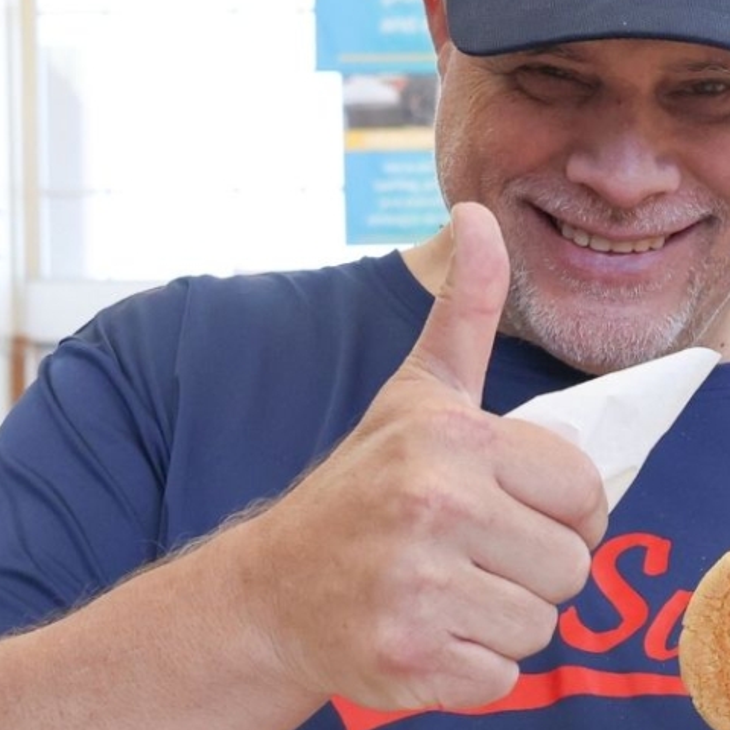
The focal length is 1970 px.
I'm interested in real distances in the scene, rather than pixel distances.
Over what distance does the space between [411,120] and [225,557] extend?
12.1 metres

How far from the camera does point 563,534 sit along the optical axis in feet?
3.66

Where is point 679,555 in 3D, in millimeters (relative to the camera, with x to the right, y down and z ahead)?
(249, 151, 1550)

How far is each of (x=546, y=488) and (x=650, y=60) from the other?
56 cm

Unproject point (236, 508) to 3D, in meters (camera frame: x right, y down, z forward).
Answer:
(-0.10, 0.11, 1.55)

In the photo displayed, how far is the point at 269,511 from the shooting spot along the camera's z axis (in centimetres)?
121

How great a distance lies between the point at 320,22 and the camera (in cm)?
1125

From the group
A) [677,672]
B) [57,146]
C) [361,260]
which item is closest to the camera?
[677,672]

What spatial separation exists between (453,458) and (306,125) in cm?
2337

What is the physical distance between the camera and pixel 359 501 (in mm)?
1130

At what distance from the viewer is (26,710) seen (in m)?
1.22

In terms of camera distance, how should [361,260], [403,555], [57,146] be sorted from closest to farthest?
[403,555]
[361,260]
[57,146]

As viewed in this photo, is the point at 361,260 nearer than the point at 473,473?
No

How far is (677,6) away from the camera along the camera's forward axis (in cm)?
152

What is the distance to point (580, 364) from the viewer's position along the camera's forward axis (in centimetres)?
161

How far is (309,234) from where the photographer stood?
24.3 meters

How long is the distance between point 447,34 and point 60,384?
1.52ft

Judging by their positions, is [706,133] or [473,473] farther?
[706,133]

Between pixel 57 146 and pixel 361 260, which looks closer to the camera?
pixel 361 260

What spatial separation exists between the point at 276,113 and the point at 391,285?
74.7 ft

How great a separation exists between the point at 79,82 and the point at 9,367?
3659mm

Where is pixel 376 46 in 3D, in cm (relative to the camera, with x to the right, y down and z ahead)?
(7, -180, 1128)

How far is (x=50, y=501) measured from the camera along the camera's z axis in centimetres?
151
